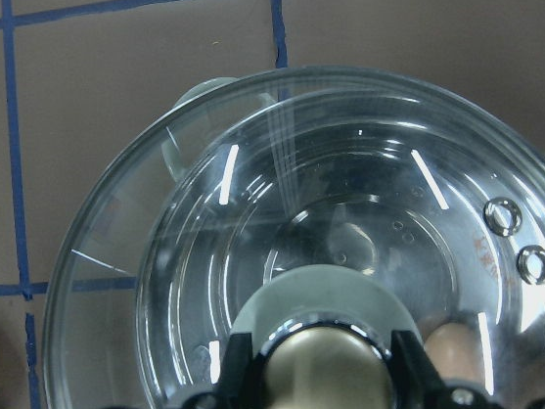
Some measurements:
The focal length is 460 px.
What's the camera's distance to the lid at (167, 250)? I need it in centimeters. 23.7 centimeters.
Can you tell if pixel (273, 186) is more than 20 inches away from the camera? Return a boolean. False
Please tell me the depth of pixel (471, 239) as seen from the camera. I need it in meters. 0.234 meters.
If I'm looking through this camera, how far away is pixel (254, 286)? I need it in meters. 0.280 meters.
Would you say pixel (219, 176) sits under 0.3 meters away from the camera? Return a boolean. True
